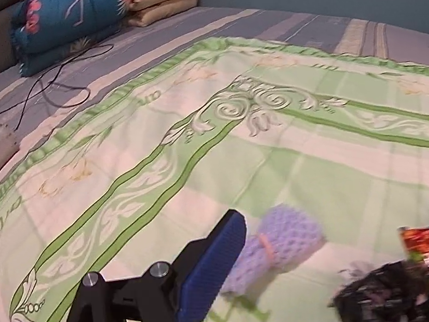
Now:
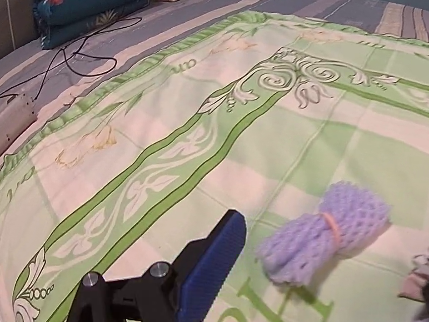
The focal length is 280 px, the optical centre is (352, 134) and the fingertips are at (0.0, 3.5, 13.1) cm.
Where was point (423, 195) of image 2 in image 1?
[359, 214]
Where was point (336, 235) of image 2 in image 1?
[268, 252]
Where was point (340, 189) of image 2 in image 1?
[277, 212]
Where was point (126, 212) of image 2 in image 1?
[102, 236]
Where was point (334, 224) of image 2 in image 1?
[267, 243]
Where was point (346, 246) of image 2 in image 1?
[280, 262]
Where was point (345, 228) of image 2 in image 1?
[277, 247]
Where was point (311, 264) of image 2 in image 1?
[245, 277]
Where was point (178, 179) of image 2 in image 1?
[144, 206]
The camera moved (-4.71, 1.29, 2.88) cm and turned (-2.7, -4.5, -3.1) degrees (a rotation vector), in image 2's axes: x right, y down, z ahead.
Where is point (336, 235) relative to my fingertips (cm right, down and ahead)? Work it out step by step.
In image 1: (268, 252)
Lens distortion: too large to triangulate
Estimated depth ≈ 20.0 cm
Right of the camera ≈ -1.2 cm
Down from the camera ≈ 7.6 cm
Offset = (right, down, depth) - fingertips = (-1.2, 7.6, 20.0) - (0.0, 3.5, 13.1) = (-1.2, 4.1, 6.9) cm
Is that point where the fingertips would close? no
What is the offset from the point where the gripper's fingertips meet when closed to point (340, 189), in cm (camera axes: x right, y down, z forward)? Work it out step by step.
In image 1: (277, 212)
Lens distortion: too large to triangulate
Estimated depth ≈ 24.7 cm
Right of the camera ≈ -1.0 cm
Down from the camera ≈ 5.0 cm
Offset = (right, down, depth) - fingertips = (-1.0, 5.0, 24.7) - (0.0, 3.5, 13.1) = (-1.0, 1.5, 11.6) cm
Is that point where the fingertips would close? no
